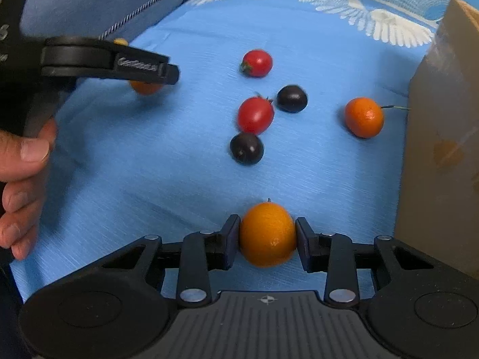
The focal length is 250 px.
**Question:** Suppose the arm on whichever side of the frame is closer handles the cardboard box at (x=474, y=156). Is that the right-side arm?
**Answer:** yes

**Question:** Would the cardboard box at (x=474, y=156) get closer to the centre if the camera's view shifted right?
**Answer:** yes

